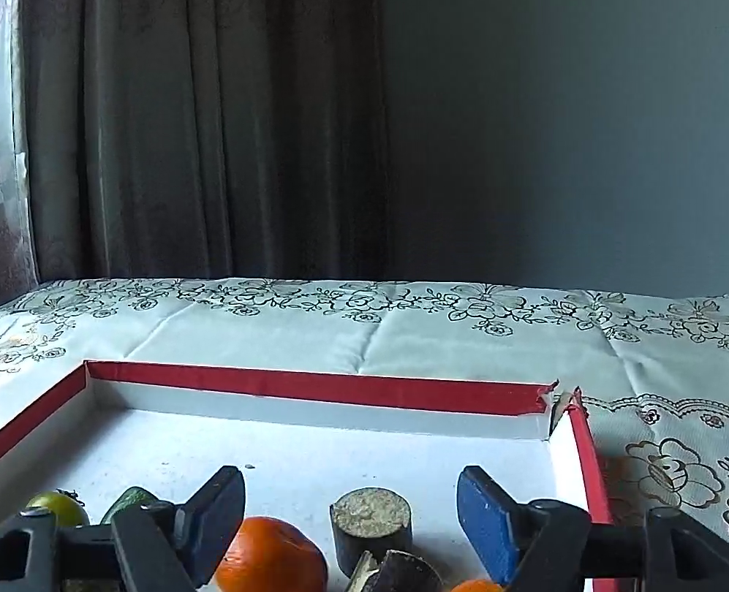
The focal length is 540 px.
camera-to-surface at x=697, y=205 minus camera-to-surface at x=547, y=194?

about -18.4 centimetres

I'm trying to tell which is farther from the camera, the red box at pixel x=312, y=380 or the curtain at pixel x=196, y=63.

the curtain

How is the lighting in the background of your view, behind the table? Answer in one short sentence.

The background is dim and shadowy.

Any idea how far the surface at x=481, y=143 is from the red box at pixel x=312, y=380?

about 94.2 centimetres

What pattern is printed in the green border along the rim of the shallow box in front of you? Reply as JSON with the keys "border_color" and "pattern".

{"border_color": "red, not green", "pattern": "none, it is plain"}

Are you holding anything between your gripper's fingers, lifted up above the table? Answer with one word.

No

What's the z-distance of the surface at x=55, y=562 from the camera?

about 6.7 centimetres

